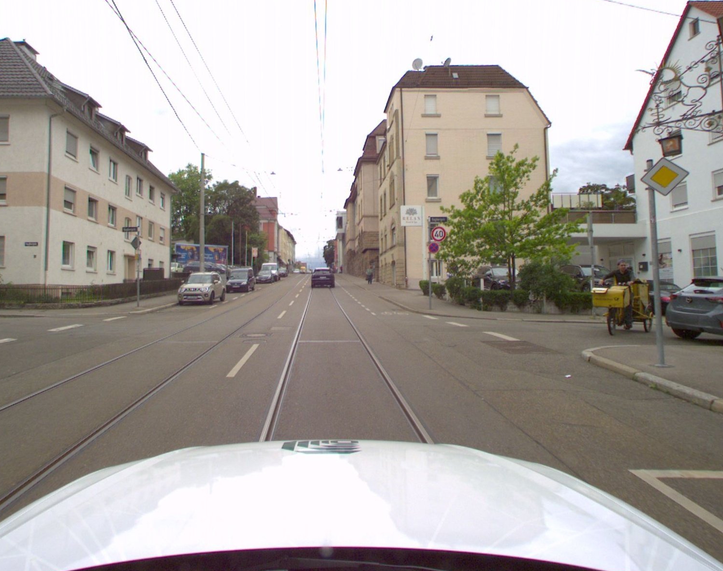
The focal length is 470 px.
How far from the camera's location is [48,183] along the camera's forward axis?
820 inches

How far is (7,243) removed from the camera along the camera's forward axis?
20166 millimetres

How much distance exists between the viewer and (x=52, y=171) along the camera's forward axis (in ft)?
69.6

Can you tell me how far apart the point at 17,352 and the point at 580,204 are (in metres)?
32.4

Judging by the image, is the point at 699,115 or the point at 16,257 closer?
the point at 699,115

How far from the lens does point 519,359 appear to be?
810cm

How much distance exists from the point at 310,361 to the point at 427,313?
405 inches

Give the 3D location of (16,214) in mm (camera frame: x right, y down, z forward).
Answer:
(-16176, -3234, 20226)

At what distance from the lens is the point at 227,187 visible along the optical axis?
69690mm

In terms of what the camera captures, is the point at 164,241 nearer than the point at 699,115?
No

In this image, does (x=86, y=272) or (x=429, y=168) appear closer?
(x=86, y=272)

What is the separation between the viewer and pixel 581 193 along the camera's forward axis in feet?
119

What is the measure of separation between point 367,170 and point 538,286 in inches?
1783

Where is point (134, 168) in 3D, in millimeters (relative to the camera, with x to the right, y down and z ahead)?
(-16139, -8147, 31267)

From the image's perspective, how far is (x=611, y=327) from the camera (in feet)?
37.7

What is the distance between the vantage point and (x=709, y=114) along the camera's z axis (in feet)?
24.9

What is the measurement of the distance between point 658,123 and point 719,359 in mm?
3695

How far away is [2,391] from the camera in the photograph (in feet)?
18.2

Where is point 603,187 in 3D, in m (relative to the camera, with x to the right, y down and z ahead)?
(27.13, -11.10, 56.04)

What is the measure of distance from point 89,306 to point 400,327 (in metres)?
13.3

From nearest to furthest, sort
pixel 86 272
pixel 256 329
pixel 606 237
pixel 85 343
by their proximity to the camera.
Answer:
pixel 85 343 → pixel 256 329 → pixel 86 272 → pixel 606 237

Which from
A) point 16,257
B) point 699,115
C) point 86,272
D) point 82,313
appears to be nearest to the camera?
point 699,115

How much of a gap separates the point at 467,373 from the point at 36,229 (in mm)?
21679
